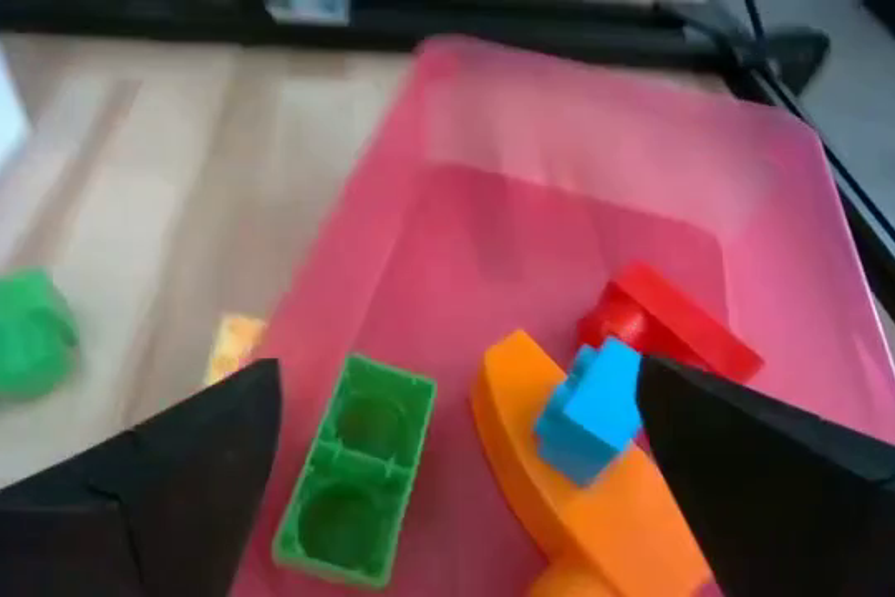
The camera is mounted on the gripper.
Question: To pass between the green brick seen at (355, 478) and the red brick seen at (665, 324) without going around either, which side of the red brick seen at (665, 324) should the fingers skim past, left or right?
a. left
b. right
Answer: a.

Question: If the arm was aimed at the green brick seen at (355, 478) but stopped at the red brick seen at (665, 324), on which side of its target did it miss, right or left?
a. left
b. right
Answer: b.

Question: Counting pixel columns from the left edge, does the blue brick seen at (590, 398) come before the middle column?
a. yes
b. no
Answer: b.

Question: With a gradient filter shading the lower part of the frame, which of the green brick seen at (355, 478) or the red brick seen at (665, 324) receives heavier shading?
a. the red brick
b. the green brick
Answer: b.

